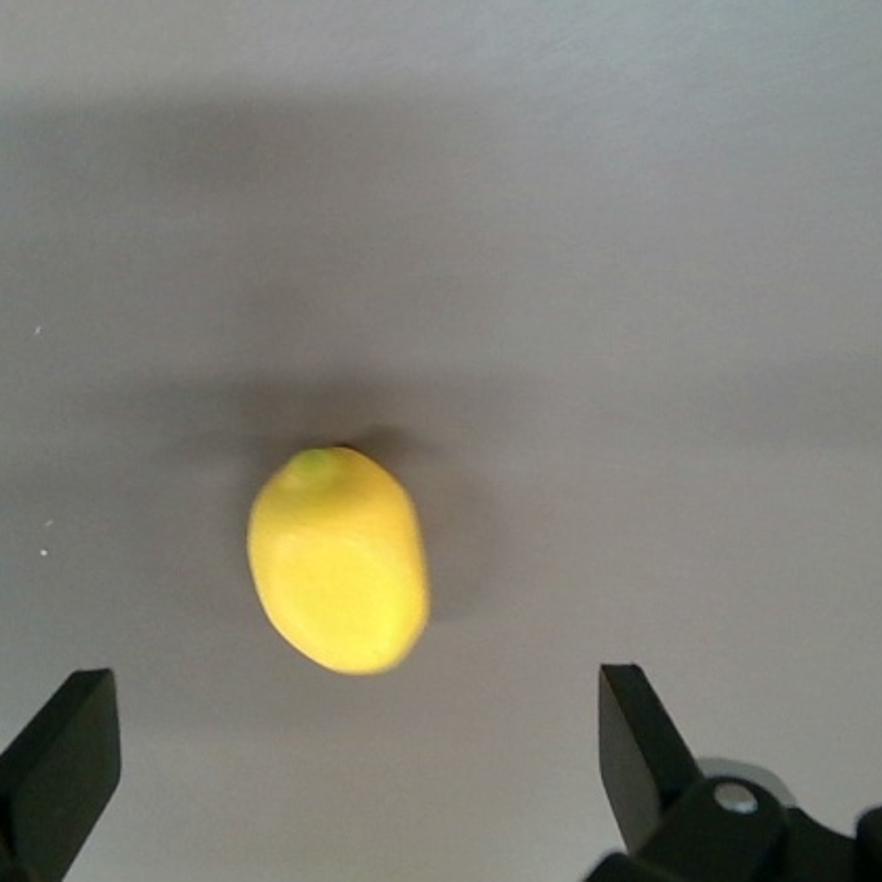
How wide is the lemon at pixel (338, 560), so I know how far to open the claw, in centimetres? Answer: Something like 6.3 centimetres.
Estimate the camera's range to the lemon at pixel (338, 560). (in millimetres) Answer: 276 millimetres, roughly.
